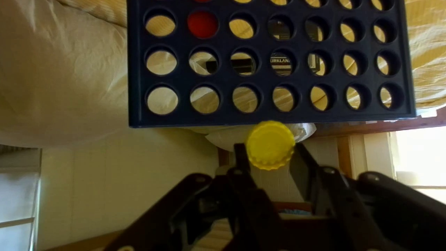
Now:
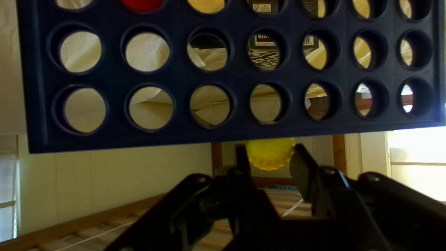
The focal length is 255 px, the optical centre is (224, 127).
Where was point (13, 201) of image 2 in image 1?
[32, 218]
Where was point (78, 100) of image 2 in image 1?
[115, 114]
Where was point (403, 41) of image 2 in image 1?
[379, 57]
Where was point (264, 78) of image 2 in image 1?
[281, 80]
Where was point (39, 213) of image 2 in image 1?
[55, 231]
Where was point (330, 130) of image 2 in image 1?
[330, 117]
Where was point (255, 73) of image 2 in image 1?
[275, 77]
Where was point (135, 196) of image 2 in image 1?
hidden
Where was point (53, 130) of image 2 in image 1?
[144, 111]
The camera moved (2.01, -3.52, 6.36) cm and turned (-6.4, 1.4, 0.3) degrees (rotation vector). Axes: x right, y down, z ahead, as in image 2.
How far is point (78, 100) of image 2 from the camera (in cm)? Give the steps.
In image 1: (115, 114)
Lens distortion: small
Corrected for the turn = (115, 114) rotated by (6.4, -1.4, -0.3) degrees = (106, 85)
Shift in x = 106 - 78 = 28 px
Pixels from centre = 106 - 224 = -118 px
Depth = (focal length * move right - pixels from centre * move ahead) / shift = (255 * 2.01 - (-118) * 6.36) / 28 = (512.55 - (-750.48)) / 28 = 1263.03 / 28 = 45.1 cm
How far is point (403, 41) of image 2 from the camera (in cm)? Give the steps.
In image 1: (379, 57)
Lens distortion: small
Corrected for the turn = (379, 57) rotated by (6.4, -1.4, -0.3) degrees = (376, 26)
Shift in x = 376 - 403 = -27 px
Pixels from centre = 376 - 224 = 152 px
Depth = (focal length * move right - pixels from centre * move ahead) / shift = (255 * 2.01 - 152 * 6.36) / (-27) = (512.55 - 966.72) / (-27) = -454.17 / (-27) = 16.8 cm
